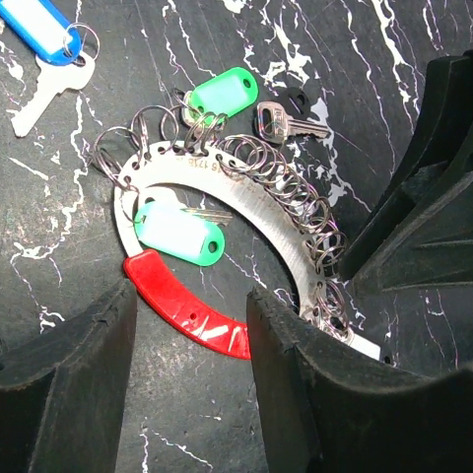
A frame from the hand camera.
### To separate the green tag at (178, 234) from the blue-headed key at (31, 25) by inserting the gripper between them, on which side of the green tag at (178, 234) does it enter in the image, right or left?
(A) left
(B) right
A

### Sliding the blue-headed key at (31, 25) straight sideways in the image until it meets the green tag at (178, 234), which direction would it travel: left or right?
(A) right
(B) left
A

